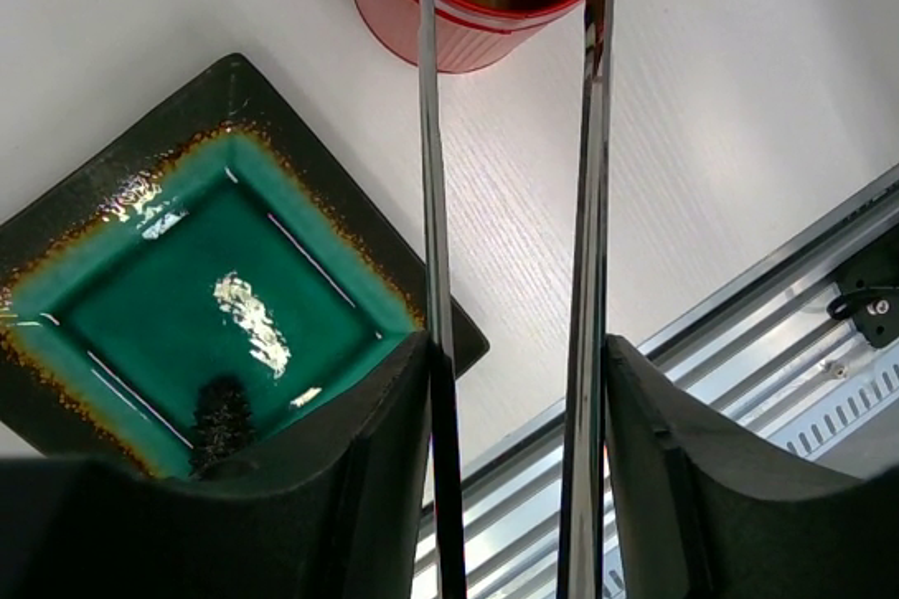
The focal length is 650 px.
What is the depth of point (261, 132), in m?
0.323
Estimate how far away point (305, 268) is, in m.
0.348
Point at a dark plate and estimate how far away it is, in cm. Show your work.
Position in the image: (215, 248)
Endpoints: (15, 429), (347, 176)
Size in pixels = √((347 - 15)² + (429 - 176)²) = 417 px
Real size ≈ 20.5 cm
Depth = focal length · real size / size in pixels = 650 · 20.5 / 417 = 32.0 cm
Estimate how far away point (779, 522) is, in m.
0.048
